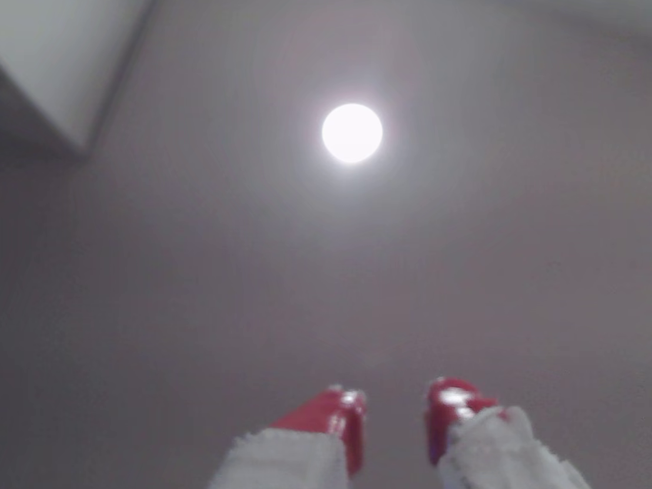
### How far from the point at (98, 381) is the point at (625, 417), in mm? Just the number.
564

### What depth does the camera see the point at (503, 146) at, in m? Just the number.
0.775

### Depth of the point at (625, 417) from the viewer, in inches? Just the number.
28.1

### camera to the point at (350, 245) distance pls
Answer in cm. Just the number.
74.8

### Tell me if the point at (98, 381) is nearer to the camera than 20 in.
Nope

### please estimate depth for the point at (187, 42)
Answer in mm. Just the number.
792

